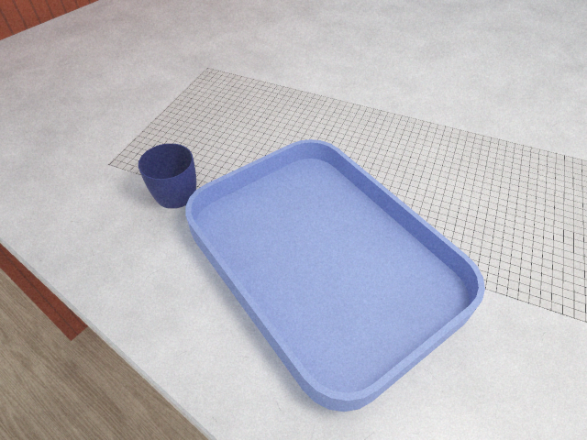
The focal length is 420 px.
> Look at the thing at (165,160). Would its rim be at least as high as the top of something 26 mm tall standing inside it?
Yes
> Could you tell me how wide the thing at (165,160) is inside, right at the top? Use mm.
About 49 mm
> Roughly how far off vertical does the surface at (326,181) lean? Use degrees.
About 90 deg
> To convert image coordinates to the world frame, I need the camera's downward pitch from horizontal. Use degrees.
About 50 deg
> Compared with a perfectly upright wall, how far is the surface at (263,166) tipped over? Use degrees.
About 1 deg
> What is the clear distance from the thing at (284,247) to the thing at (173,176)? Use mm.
About 9 mm
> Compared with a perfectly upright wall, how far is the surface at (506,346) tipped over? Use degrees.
About 90 deg
